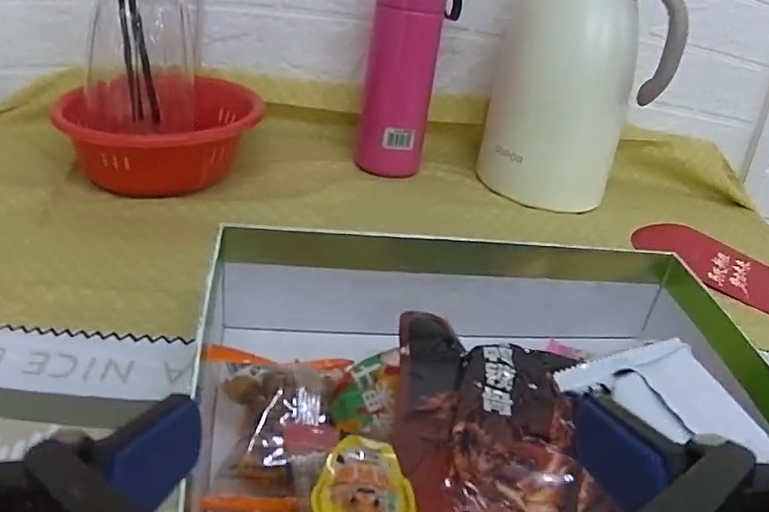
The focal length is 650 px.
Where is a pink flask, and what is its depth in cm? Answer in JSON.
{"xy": [410, 2], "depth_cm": 53.1}
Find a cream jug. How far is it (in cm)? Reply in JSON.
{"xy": [568, 53], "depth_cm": 53.5}
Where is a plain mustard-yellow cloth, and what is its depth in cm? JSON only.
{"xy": [12, 239], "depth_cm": 40.5}
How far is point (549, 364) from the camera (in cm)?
29.4
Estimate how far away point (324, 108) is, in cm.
62.9
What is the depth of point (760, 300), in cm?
49.8
